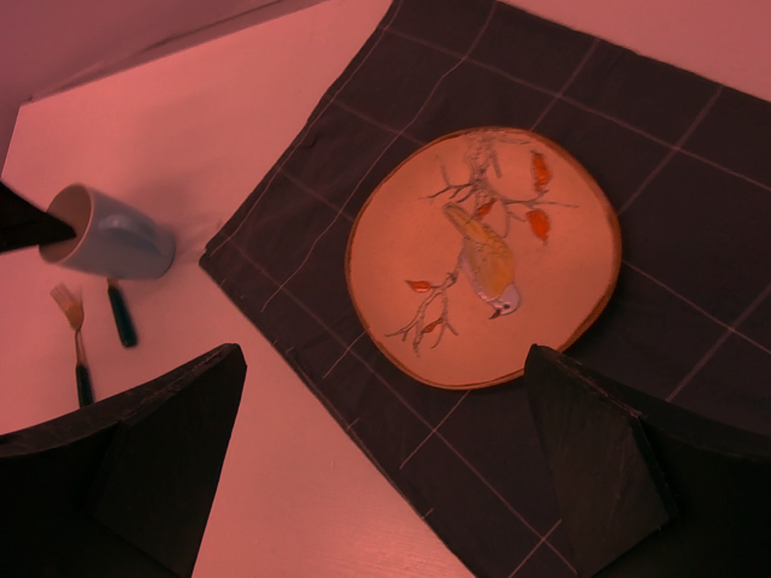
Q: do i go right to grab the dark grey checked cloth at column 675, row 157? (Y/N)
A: Y
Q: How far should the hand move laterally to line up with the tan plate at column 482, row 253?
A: 0.075 meters right
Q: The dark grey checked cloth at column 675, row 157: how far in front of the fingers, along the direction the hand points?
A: 0.199 meters
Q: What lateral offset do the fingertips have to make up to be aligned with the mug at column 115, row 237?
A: 0.249 meters left
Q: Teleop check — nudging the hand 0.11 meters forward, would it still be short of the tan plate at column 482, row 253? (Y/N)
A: Y
